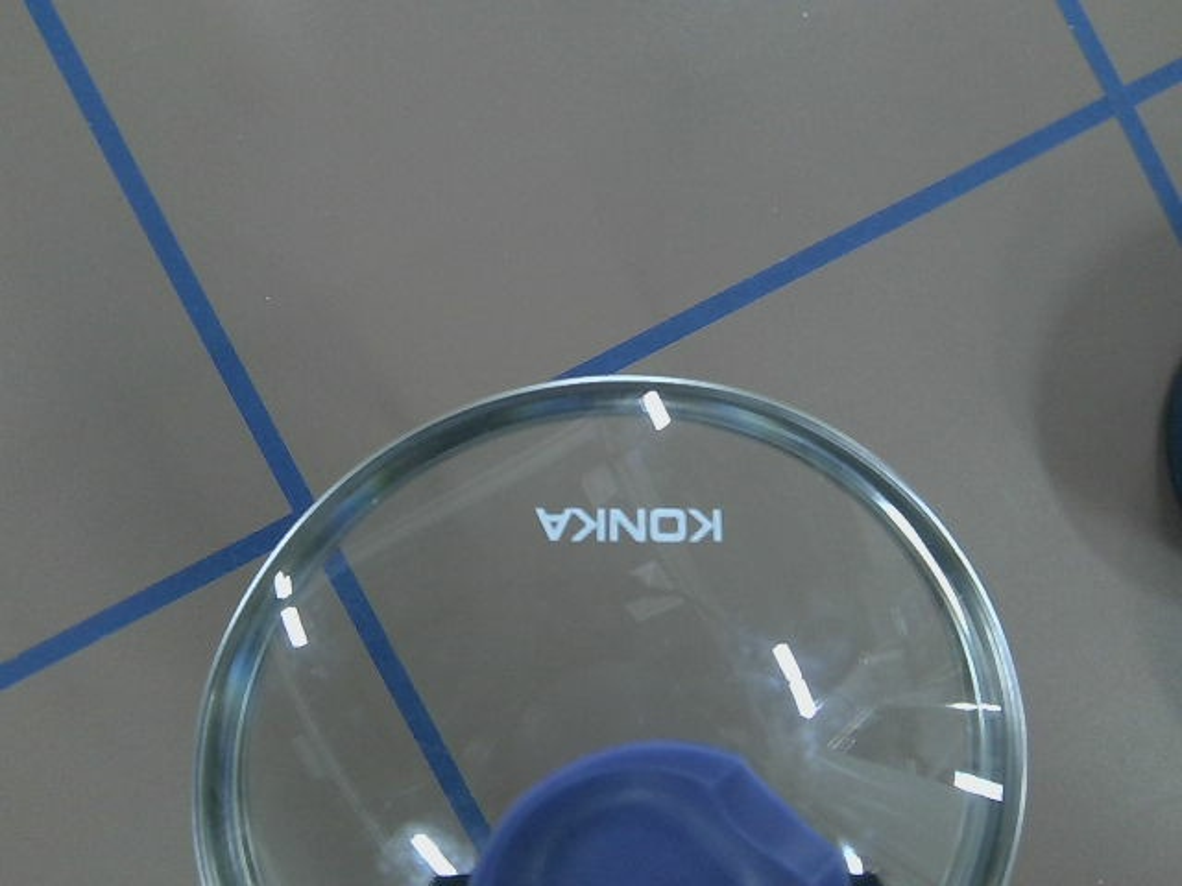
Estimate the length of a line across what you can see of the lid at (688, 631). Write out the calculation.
Real size ≈ 18.7 cm
Edge pixels: (228, 631), (1000, 631)
Apparent size = 1000 − 228 = 772 px
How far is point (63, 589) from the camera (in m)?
0.354
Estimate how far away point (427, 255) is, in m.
0.364
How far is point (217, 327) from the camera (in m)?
0.358
